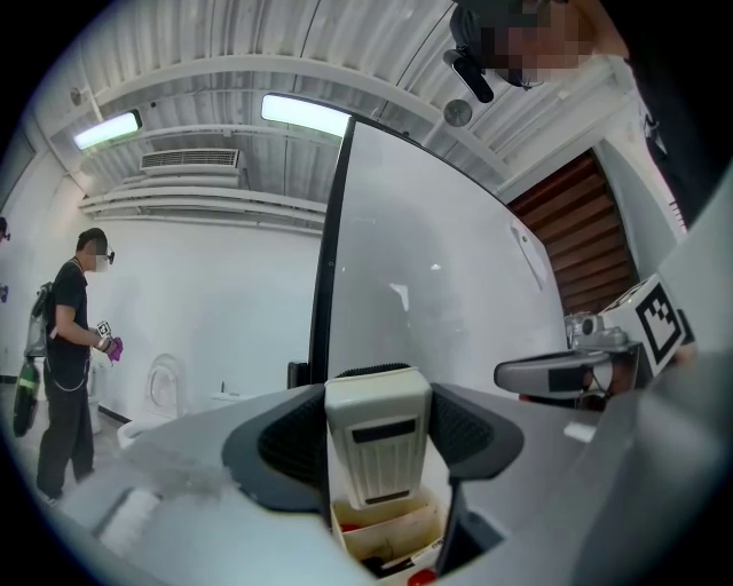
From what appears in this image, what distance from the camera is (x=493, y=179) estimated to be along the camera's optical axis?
1.392 metres

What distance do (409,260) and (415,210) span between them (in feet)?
0.385

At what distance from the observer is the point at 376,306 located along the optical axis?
22.0 centimetres

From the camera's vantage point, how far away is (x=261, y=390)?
135.3 cm

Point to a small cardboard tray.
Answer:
(384, 532)

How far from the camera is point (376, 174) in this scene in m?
0.293

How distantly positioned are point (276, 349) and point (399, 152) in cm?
176.9

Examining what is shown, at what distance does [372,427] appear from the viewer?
8.1cm

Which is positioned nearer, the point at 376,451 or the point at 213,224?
the point at 376,451

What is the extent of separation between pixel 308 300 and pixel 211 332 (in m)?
1.055

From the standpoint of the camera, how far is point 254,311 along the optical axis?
1541 mm

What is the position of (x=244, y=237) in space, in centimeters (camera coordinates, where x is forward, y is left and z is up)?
(168.4, 144.2, 64.6)

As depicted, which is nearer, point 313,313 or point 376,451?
point 376,451

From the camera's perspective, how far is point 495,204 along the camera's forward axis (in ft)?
1.690

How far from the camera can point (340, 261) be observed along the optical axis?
215mm

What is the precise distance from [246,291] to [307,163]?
143.7 cm

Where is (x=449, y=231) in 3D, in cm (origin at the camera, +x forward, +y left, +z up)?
(33.0, -16.5, 12.9)

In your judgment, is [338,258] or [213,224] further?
[213,224]
